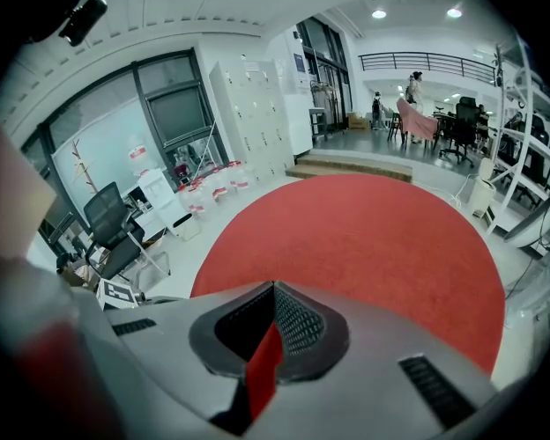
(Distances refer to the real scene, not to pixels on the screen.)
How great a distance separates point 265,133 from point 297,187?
1726mm

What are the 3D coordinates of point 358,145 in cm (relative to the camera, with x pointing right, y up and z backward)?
(145.3, 130.3, -191.2)

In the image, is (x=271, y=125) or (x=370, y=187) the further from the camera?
(x=271, y=125)

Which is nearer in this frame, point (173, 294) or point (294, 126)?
point (173, 294)

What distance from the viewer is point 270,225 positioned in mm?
234

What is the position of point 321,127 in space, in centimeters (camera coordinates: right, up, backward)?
(114.3, 230.8, -279.5)

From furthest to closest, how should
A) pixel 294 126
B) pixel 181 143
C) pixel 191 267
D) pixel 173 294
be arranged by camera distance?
pixel 294 126 → pixel 181 143 → pixel 191 267 → pixel 173 294

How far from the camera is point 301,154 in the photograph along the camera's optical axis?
89.37 inches

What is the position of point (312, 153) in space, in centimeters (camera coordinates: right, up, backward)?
(67.7, 120.7, -220.8)

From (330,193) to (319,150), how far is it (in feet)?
7.40

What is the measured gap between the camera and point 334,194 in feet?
0.86

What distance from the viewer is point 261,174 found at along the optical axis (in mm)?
1826

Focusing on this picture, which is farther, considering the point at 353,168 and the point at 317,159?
the point at 317,159

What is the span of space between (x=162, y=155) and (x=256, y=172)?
1360mm

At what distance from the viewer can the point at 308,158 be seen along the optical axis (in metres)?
2.04

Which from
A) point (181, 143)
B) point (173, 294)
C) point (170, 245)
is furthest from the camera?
point (181, 143)

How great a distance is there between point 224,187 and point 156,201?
34.04 inches

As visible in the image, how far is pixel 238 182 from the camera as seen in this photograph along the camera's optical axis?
66.80 inches

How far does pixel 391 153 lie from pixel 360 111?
4.37m

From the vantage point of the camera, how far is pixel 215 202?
5.081 ft

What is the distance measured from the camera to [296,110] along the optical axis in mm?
1741

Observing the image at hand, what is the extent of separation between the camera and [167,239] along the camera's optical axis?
4.682 ft

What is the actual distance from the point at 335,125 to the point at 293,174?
3.20 metres
